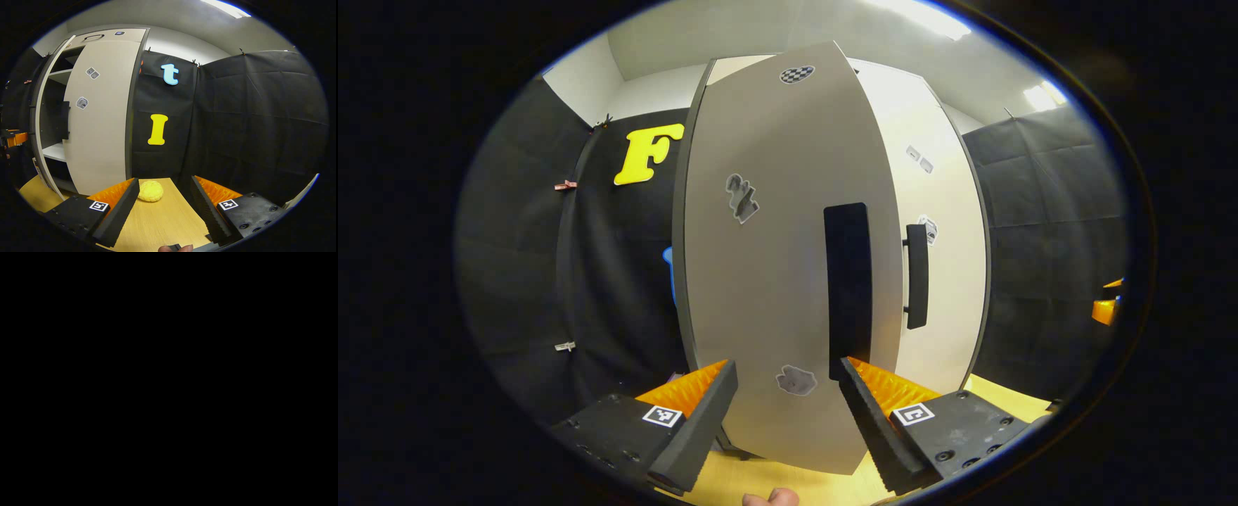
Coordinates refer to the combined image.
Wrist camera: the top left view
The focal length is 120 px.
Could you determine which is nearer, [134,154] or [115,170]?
[115,170]

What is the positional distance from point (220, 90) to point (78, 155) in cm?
111.4

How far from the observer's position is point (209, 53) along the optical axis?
1.370 meters

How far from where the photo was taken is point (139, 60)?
0.348 metres

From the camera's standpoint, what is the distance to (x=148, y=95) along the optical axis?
3.146 feet

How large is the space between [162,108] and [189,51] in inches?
40.77

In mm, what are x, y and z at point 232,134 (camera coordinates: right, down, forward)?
(504, 73, 777)

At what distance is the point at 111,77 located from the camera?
311mm

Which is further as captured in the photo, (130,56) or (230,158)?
(230,158)

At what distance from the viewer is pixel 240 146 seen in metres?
0.698

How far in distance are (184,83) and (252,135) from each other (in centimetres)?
86.7

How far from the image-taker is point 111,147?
1.103 ft

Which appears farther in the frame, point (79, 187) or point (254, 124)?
point (254, 124)

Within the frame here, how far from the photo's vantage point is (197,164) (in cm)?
104.8

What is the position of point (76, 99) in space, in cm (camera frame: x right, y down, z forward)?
(-29.5, -10.1, 26.4)

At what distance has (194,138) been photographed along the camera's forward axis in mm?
1129

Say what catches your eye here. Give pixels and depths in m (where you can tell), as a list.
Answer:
- table [162,220]
- cabinet [92,115]: 0.299 m

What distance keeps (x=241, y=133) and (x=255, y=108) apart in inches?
9.31
